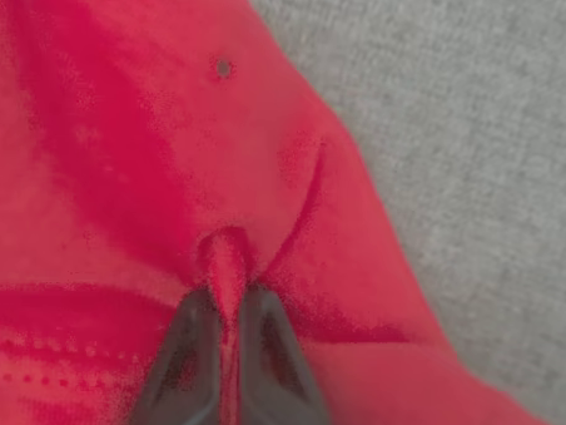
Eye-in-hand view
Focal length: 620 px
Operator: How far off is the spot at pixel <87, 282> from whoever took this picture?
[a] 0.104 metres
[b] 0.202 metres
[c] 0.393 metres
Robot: a
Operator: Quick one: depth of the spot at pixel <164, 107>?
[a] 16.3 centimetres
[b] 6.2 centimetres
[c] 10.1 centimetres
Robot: c
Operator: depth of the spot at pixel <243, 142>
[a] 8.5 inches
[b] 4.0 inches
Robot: b
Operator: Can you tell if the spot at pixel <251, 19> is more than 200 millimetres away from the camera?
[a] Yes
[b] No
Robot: b
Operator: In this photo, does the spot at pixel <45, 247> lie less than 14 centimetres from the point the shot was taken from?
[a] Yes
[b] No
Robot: a
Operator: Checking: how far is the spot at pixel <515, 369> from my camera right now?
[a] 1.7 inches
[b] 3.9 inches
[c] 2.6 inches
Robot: b
